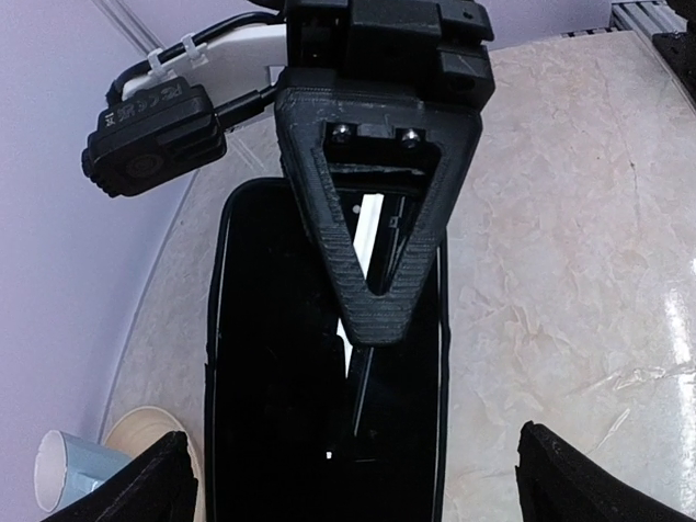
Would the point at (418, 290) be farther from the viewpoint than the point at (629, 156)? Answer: no
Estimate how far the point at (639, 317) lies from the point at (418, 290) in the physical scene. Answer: 212mm
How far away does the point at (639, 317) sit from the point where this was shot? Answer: 216mm
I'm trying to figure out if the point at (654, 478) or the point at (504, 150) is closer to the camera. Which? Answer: the point at (654, 478)
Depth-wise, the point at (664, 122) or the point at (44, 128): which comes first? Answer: the point at (664, 122)
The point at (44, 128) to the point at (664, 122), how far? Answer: 749mm
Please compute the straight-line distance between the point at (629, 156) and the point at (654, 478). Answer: 266mm
